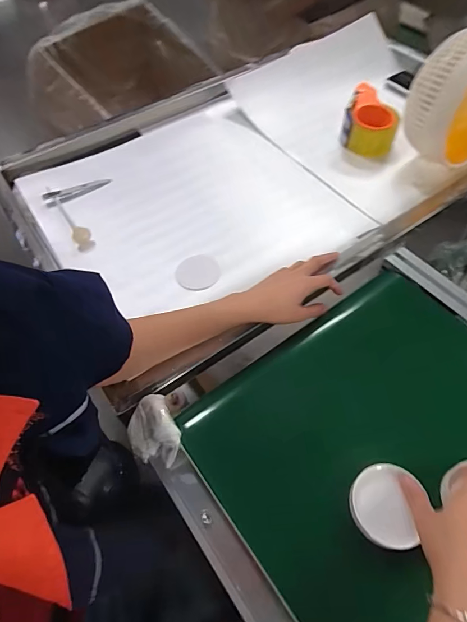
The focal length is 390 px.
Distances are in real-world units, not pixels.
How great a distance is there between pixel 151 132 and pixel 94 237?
1.038 ft

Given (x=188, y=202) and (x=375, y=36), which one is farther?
(x=375, y=36)

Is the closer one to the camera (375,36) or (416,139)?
(416,139)

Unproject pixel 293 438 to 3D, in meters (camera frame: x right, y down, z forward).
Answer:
(0.107, 0.227, 0.697)

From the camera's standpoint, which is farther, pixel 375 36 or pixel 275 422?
pixel 375 36

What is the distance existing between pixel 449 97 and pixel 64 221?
681 mm

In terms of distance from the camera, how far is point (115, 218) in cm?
73.4

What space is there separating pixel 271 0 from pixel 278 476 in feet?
4.922

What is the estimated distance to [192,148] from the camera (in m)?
0.838

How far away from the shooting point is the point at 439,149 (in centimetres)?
68.5

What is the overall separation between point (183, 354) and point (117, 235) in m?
0.307

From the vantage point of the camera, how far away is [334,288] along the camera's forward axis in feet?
1.893

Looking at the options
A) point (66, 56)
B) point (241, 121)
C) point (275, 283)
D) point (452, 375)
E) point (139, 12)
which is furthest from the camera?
point (139, 12)

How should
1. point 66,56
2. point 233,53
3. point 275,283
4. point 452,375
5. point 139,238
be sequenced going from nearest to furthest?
1. point 275,283
2. point 452,375
3. point 139,238
4. point 66,56
5. point 233,53

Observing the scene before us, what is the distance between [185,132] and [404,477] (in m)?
0.781

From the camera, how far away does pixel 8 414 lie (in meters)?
0.221

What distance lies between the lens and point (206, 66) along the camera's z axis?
1445 mm

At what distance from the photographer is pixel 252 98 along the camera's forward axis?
950 millimetres

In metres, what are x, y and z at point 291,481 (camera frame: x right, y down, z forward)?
(0.100, 0.295, 0.676)

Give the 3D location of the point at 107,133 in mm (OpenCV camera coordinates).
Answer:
(-273, -384, 848)

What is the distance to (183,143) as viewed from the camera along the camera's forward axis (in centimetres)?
84.8

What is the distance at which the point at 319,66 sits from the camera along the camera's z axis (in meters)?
0.952

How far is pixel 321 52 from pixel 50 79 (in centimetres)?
86.2
